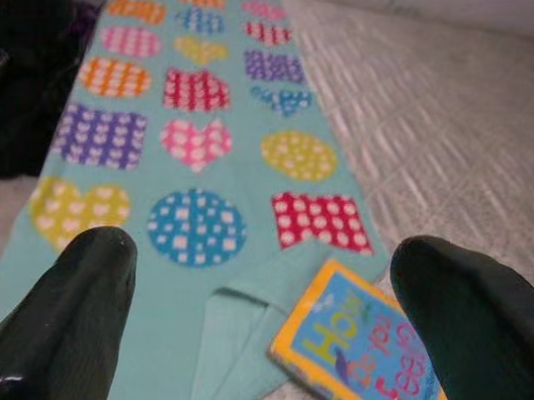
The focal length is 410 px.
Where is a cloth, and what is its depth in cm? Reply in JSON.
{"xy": [236, 196], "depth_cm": 57.6}
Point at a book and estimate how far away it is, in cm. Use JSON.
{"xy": [346, 340], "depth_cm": 43.9}
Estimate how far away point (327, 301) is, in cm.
46.8
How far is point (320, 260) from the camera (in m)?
0.512
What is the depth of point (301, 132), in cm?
72.1
